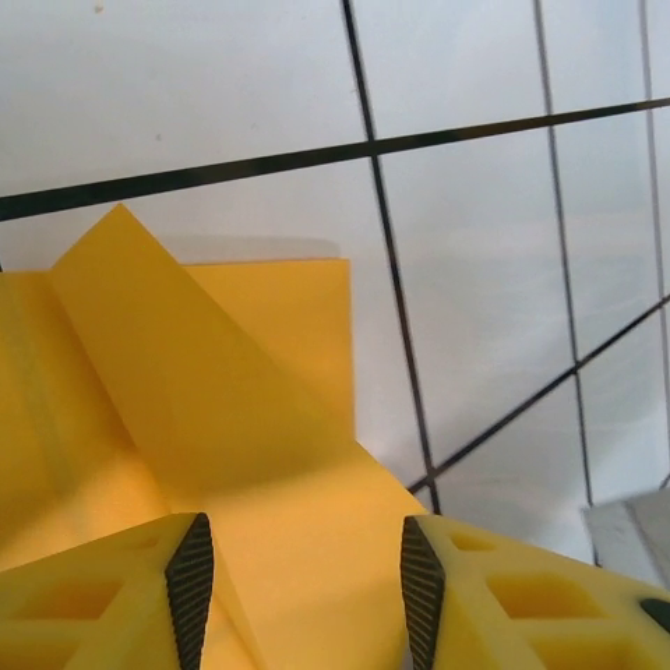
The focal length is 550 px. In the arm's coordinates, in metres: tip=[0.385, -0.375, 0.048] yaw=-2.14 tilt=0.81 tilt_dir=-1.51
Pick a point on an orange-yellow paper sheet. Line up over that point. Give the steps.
Orange-yellow paper sheet: at (95, 398)
Spot straight below the gripper: (217, 498)
Gap right in the image ≈ -0.023 m
Gap up in the image ≈ 0.022 m
Image right, in the arm's axes = (cos(yaw), sin(yaw)) = (cos(-2.14), sin(-2.14)) = (-0.539, -0.842)
Image up, in the arm's axes = (-sin(yaw), cos(yaw)) = (0.842, -0.539)
Move = gap right * image right + gap up * image up = -0.023 * (-0.539, -0.842) + 0.022 * (0.842, -0.539) = (0.031, 0.008) m
Target = tip + move = (0.385, -0.375) + (0.031, 0.008) = (0.416, -0.367) m
Length of the move = sqrt(0.031^2 + 0.008^2) = 0.032 m
Lined up already (within 0.02 m)? 0.032 >= 0.02, so no
